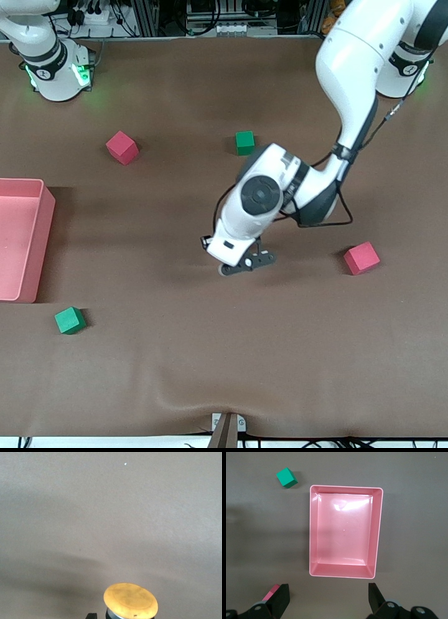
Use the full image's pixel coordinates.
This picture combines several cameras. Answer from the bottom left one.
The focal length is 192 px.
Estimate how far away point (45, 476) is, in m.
0.199
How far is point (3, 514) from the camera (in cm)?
20.2
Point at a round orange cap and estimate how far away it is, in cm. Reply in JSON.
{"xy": [130, 601], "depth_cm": 12.6}
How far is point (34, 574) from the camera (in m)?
0.222
